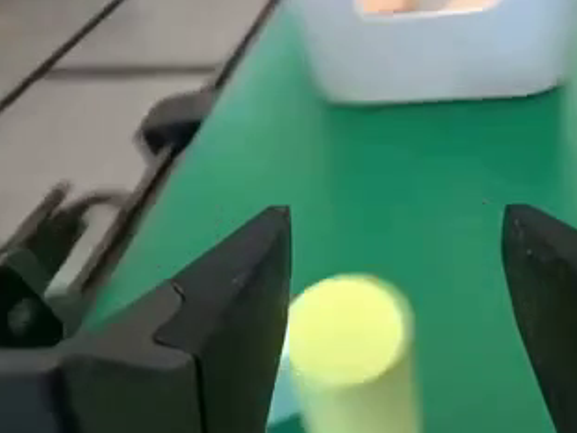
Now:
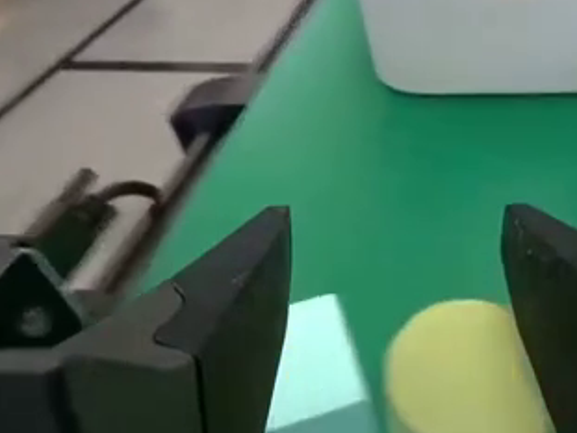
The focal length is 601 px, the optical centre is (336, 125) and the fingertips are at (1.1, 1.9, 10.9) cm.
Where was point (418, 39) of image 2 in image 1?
[350, 58]
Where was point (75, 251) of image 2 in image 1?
[53, 260]
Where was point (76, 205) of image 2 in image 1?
[49, 218]
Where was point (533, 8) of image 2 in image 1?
[441, 29]
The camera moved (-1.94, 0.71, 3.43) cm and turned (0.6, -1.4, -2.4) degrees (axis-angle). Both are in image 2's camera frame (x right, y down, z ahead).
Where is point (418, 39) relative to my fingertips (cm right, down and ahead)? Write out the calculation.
In image 1: (350, 58)
Lens distortion: small
Corrected for the turn = (350, 58) rotated by (-0.6, 1.4, 2.4) degrees = (367, 65)
Parallax in x = 367 - 418 = -51 px
Pixels from centre = 367 - 336 = 31 px
Depth = (focal length * move right - pixels from centre * move ahead) / parallax = (601 * (-1.94) - 31 * 3.43) / (-51) = (-1165.94 - 106.33) / (-51) = -1272.27 / (-51) = 24.9 cm
Right of the camera = (x - centre x) * depth / focal length = (418 - 336) * 24.9 / 601 = 3.4 cm
Down from the camera = (y - centre y) * depth / focal length = (39 - 125) * 24.9 / 601 = -3.6 cm
Offset = (right, down, depth) - fingertips = (3.4, -3.6, 24.9) - (1.1, 1.9, 10.9) = (2.3, -5.5, 14.0) cm
Between the fingers? no
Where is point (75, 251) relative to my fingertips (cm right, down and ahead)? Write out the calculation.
In image 1: (53, 260)
Lens distortion: small, but the shift is too small to rely on once the turn is undone
Estimated depth: about 19.6 cm
Right of the camera = (x - centre x) * depth / focal length = (75 - 336) * 19.6 / 601 = -8.5 cm
Down from the camera = (y - centre y) * depth / focal length = (251 - 125) * 19.6 / 601 = 4.1 cm
Offset = (right, down, depth) - fingertips = (-8.5, 4.1, 19.6) - (1.1, 1.9, 10.9) = (-9.6, 2.2, 8.7) cm
Between the fingers? no
